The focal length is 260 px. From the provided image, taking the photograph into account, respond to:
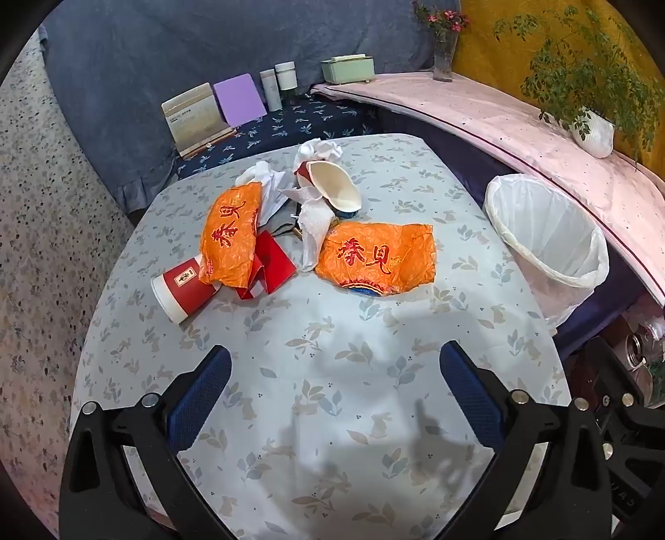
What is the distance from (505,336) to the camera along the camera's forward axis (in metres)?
0.21

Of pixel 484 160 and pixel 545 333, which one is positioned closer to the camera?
pixel 545 333

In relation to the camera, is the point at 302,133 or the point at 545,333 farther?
the point at 302,133

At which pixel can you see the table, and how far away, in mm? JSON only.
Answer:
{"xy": [333, 373], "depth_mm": 221}

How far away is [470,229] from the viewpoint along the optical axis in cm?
30.2

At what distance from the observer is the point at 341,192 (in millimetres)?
304

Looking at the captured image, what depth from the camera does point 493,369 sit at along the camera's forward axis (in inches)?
7.64

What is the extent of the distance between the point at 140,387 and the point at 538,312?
0.48m

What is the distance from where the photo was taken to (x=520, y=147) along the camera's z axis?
378mm

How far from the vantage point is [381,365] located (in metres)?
0.22

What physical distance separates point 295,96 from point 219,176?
694 millimetres

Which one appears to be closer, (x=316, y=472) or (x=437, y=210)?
(x=316, y=472)

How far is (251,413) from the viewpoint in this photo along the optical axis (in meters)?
0.20

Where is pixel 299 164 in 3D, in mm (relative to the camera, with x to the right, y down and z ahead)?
(-51, -158, 359)

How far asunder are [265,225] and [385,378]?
24.8 centimetres

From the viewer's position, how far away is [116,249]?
0.63 meters

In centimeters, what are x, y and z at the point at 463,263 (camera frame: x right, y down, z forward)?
(15.3, -0.7, 27.5)

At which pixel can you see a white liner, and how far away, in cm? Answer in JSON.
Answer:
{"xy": [548, 236], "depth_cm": 38.3}

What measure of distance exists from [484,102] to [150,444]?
1.03 meters
